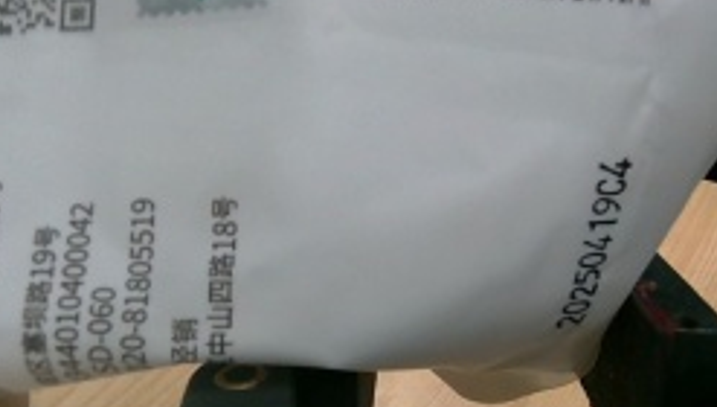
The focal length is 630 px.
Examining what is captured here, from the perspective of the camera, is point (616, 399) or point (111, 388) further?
point (111, 388)

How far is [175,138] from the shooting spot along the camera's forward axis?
0.063m

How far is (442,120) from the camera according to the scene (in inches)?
2.41

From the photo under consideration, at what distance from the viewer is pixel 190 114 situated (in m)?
0.063

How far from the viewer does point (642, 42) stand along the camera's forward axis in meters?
0.060

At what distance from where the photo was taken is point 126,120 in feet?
0.210

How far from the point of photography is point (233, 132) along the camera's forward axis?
0.205ft

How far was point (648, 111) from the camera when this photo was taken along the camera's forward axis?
0.201 ft

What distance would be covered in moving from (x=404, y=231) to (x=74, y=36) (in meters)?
0.038

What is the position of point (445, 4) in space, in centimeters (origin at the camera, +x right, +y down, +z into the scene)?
(0.9, -1.9, 6.2)

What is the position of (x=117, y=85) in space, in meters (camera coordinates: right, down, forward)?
(-0.023, -0.011, 0.064)

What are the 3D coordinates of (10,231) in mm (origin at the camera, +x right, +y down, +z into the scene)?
(-34, 3, 64)

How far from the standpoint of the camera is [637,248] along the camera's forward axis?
66 mm

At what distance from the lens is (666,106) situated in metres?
0.061

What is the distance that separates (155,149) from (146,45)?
0.010 meters

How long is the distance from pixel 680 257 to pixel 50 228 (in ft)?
0.906

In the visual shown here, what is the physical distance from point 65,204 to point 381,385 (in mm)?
173

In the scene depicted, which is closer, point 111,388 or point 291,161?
point 291,161

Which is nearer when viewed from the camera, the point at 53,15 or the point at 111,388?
the point at 53,15

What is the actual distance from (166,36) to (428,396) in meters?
0.178
